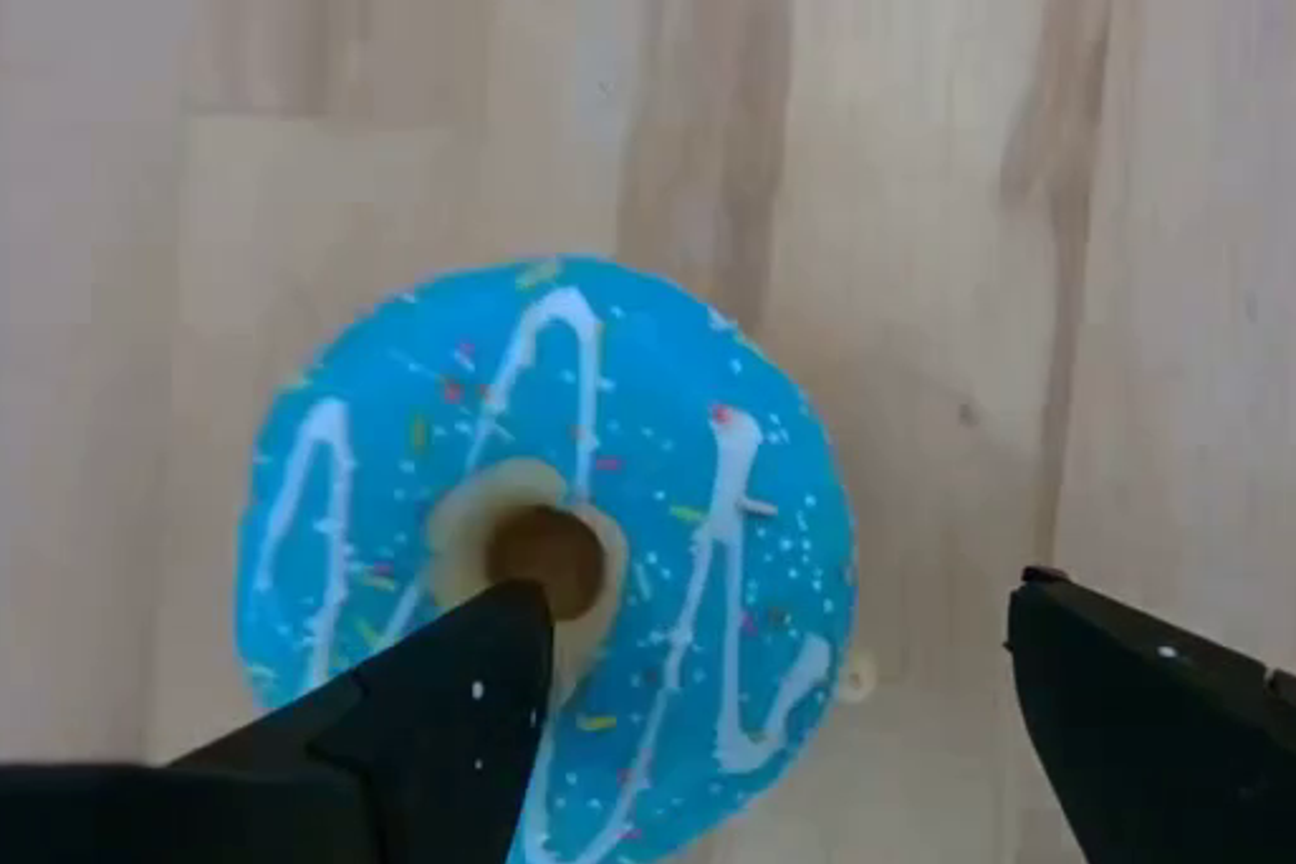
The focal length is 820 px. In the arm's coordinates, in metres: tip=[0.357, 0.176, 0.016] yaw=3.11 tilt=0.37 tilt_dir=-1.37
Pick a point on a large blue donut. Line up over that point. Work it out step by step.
Large blue donut: pixel (544, 569)
Where the gripper would land: (777, 595)
Offset right in the image ≈ -0.029 m
Offset up in the image ≈ 0.004 m
Image right, in the arm's axes = (cos(yaw), sin(yaw)) = (cos(3.11), sin(3.11)) = (-1.000, 0.032)
Image up, in the arm's axes = (-sin(yaw), cos(yaw)) = (-0.032, -1.000)
Move = offset right × image right + offset up × image up = -0.029 × (-1.000, 0.032) + 0.004 × (-0.032, -1.000) = (0.029, -0.005) m
New position = tip + move = (0.357, 0.176) + (0.029, -0.005) = (0.386, 0.171) m
Distance to move = √(0.029² + (-0.005)²) = 0.029 m
Lined up before the move (within 0.02 m)? 0.029 ≥ 0.02, so no
